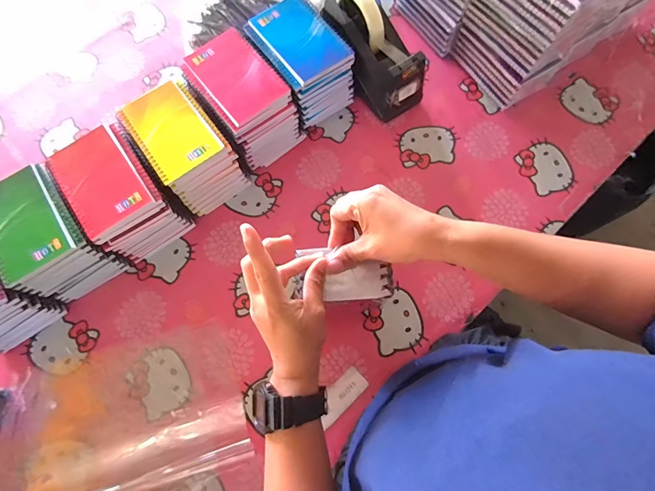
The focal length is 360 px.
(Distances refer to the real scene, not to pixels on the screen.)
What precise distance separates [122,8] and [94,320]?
55.1 cm

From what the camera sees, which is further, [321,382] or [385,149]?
[385,149]

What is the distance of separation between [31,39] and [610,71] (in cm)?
97.1

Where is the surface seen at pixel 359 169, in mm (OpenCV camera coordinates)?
(48, -113, 534)

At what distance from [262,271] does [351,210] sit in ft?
0.330

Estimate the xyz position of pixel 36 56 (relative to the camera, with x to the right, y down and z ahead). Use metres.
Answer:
(-0.496, -0.323, 0.613)

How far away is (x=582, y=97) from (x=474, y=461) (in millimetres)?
590

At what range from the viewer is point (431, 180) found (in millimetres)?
529

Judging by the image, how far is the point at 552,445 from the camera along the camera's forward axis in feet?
0.623

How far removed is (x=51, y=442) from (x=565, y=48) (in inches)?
33.49

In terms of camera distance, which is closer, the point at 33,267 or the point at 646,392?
the point at 646,392

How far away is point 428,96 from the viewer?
0.567 meters

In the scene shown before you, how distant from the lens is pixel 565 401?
0.201 m

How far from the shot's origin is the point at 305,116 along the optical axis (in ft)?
1.691

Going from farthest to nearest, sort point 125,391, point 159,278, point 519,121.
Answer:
1. point 519,121
2. point 159,278
3. point 125,391

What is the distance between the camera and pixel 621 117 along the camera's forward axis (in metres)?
0.543

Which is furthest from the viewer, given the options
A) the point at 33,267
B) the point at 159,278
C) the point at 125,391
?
the point at 159,278

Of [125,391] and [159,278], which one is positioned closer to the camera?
[125,391]

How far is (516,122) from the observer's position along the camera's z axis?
550mm

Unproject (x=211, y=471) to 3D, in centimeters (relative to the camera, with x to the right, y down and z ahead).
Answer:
(-13.7, 26.8, 42.6)

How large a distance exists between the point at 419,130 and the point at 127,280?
0.477m

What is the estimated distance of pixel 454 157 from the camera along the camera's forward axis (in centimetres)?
53.9

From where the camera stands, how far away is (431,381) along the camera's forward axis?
33.3 cm
